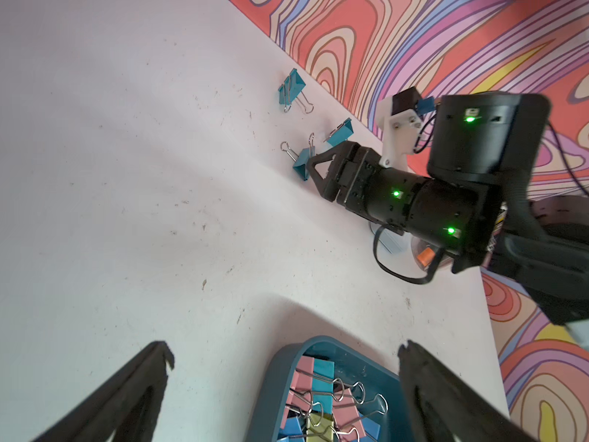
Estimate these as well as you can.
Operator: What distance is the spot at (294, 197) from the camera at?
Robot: 399 millimeters
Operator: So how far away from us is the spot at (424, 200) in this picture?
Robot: 241 millimeters
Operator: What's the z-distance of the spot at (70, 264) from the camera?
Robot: 208 millimeters
